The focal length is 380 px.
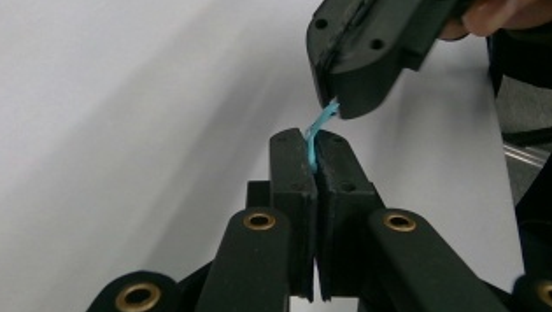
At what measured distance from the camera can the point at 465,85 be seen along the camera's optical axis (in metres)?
0.284

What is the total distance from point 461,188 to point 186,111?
16.0cm

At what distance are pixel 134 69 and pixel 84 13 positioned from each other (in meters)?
0.065

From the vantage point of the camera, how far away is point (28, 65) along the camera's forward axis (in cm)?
20.5

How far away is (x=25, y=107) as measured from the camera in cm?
18.7

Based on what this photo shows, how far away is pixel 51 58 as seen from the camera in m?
0.212

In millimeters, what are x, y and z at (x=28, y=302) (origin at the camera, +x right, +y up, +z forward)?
(-88, -52, 135)

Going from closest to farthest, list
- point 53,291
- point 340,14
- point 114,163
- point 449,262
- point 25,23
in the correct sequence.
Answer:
1. point 449,262
2. point 340,14
3. point 53,291
4. point 114,163
5. point 25,23

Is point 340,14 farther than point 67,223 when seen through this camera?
No

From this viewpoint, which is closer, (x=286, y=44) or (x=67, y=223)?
(x=67, y=223)

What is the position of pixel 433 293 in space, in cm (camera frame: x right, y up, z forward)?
(2.3, -2.0, 5.6)

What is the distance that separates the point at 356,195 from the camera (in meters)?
0.077

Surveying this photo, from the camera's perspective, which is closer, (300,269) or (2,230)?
(300,269)

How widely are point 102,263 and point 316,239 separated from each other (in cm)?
10.4

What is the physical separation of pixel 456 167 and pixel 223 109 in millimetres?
141

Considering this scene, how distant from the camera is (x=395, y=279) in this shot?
0.203ft

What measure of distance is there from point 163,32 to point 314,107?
112 millimetres

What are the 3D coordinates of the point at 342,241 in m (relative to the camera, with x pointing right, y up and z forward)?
(0.014, -0.017, 0.079)

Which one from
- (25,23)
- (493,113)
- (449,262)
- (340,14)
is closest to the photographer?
(449,262)

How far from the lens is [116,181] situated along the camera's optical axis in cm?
17.2

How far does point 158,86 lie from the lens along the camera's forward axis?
21.5 cm

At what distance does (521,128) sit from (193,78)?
1.383 metres

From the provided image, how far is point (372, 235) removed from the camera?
70 mm
